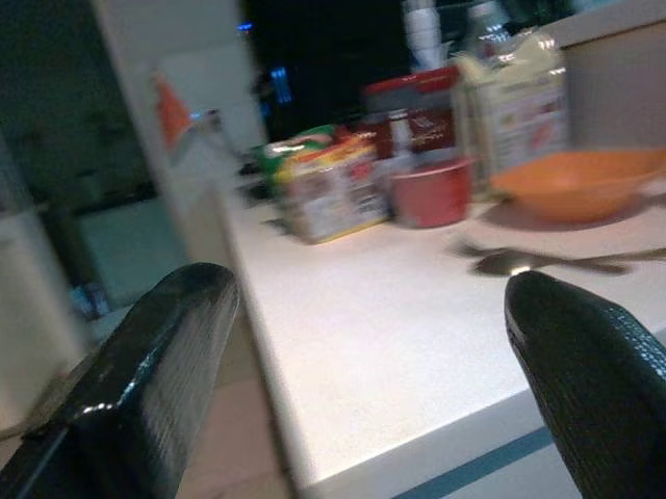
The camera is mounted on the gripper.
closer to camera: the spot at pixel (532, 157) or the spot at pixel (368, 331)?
spot at pixel (368, 331)
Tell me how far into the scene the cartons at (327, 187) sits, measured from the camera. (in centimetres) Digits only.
61.6
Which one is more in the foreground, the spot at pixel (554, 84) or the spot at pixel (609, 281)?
spot at pixel (609, 281)
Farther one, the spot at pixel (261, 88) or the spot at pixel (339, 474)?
spot at pixel (261, 88)
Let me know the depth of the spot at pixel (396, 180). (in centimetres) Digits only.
58.6
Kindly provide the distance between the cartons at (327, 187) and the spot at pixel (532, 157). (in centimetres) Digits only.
30.4
